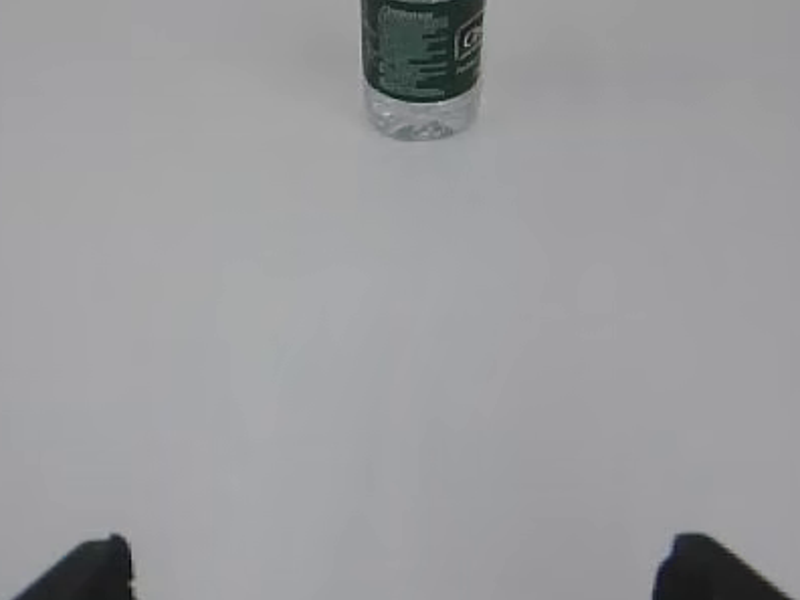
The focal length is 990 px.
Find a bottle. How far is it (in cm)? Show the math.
Position in the image: (425, 25)
Edges: (360, 27), (483, 27)
Size in the image = 483 − 360 = 123 px
Physical size ≈ 5.8 cm
Depth = focal length × physical size / size in the image = 990 × 5.8 / 123 = 46.7 cm
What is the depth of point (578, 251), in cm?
46.1
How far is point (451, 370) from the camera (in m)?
0.42
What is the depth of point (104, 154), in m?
0.50
